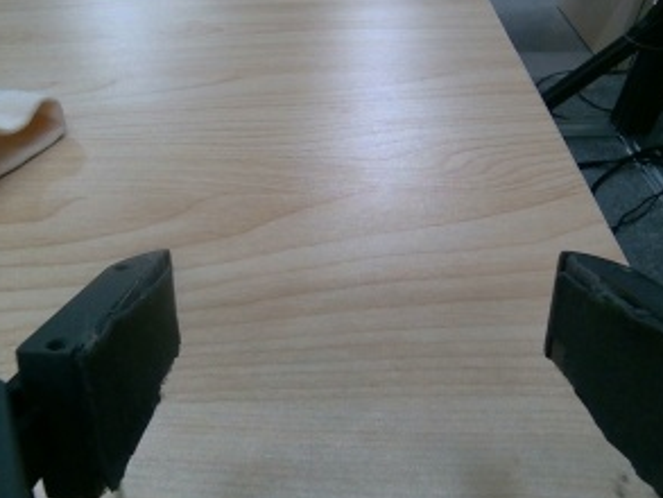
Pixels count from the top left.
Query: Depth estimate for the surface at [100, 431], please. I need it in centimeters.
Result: 6.7cm
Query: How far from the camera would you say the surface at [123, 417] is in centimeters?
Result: 7.4cm
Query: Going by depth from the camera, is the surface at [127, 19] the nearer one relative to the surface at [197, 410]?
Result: no
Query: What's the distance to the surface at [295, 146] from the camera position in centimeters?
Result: 21.4cm
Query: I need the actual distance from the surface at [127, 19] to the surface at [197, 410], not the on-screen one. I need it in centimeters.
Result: 29.2cm
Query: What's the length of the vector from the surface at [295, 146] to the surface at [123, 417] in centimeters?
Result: 15.8cm
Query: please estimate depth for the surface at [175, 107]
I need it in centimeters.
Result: 24.0cm
